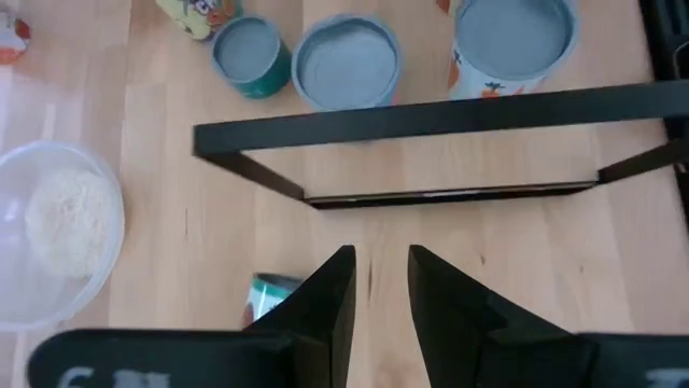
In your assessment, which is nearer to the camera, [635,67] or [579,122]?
[579,122]

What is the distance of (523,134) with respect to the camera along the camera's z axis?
0.239 metres

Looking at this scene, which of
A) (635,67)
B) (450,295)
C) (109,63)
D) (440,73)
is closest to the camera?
(450,295)

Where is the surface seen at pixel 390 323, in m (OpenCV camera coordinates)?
(0.034, 0.100, 0.274)

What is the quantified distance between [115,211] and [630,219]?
40.6 centimetres

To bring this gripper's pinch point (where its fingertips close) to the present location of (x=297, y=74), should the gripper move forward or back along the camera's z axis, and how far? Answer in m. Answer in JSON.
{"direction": "forward", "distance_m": 0.099}

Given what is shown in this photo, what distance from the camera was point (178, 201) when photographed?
321 millimetres

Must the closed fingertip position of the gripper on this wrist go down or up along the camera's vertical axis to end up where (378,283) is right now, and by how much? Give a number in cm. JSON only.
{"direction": "down", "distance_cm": 5.1}

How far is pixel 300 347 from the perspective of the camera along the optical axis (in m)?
0.038

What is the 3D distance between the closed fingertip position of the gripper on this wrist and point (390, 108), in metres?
0.049

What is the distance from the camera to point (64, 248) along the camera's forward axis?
321 millimetres

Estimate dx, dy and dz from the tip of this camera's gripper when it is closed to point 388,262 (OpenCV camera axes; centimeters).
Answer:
(2.3, 3.4, 17.3)

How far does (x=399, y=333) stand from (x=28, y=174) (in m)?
0.359

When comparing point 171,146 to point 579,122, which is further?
point 171,146

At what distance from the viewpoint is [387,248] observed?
285mm

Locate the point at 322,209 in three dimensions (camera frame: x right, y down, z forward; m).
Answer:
(-0.021, 0.010, 0.295)

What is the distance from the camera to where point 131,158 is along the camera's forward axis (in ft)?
1.105

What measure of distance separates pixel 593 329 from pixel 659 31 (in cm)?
24.3

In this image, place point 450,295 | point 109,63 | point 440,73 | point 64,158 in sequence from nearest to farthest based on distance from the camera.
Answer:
point 450,295 → point 440,73 → point 64,158 → point 109,63

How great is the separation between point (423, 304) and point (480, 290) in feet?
0.058

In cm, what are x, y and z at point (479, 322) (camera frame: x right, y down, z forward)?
(2.3, 2.2, 6.1)

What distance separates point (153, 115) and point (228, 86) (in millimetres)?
82

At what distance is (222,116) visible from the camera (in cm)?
32.8

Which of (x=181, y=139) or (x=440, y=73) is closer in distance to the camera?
(x=440, y=73)

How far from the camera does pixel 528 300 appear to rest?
0.263 m

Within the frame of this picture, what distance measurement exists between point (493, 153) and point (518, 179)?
24mm

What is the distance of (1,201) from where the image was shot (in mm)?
312
